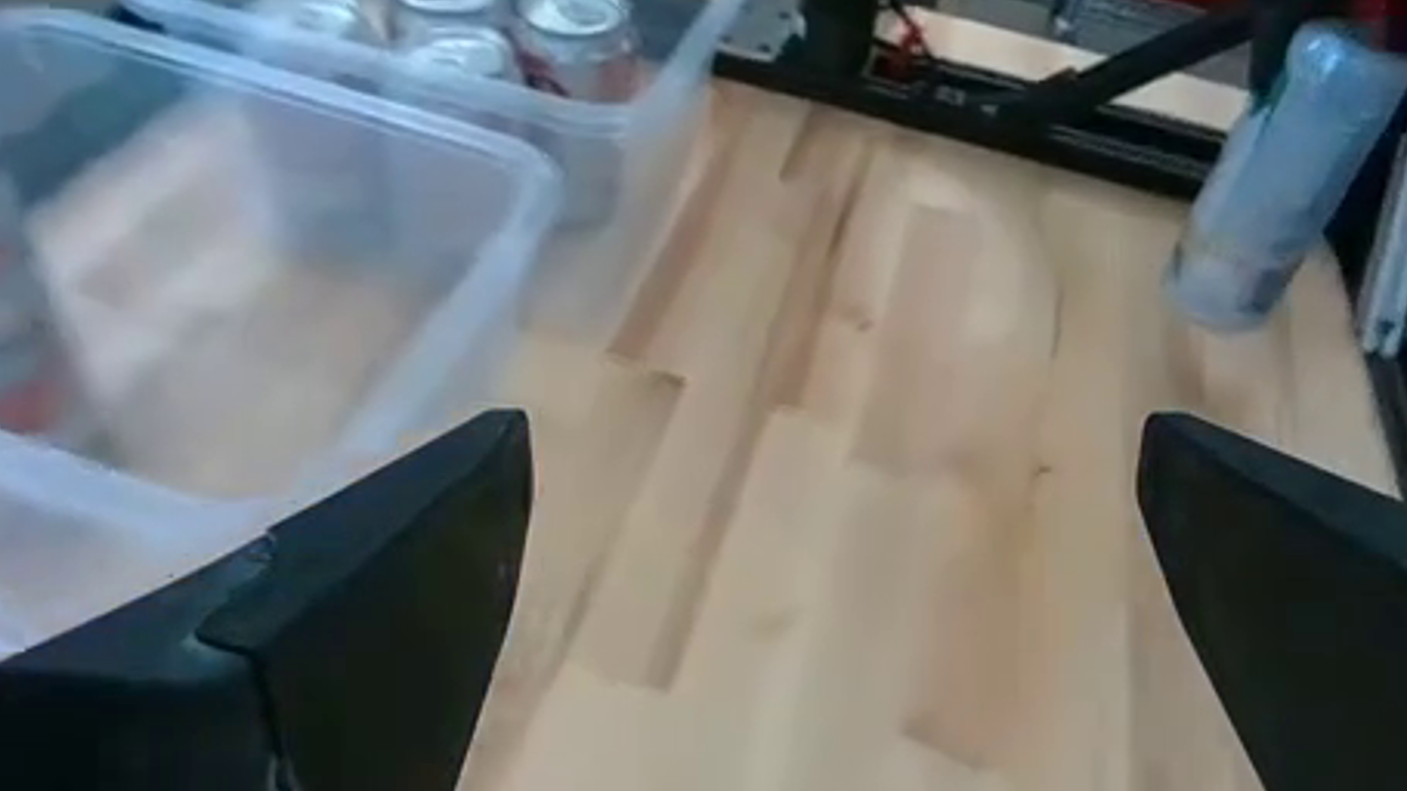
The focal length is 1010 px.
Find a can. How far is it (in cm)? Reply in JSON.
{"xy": [1275, 177], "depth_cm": 54.2}
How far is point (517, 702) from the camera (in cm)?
37.3
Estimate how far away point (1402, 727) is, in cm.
7.0
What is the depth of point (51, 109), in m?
0.421
